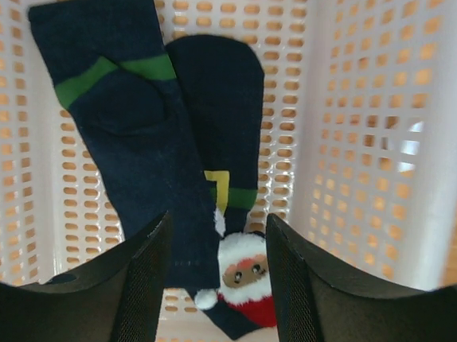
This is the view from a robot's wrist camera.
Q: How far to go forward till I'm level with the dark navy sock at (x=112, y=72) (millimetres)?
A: 100 mm.
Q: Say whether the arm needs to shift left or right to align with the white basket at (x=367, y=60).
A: Right.
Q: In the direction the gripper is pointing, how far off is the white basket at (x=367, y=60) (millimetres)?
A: 74 mm.
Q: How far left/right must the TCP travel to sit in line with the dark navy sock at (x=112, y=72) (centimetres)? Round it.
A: 7 cm left.
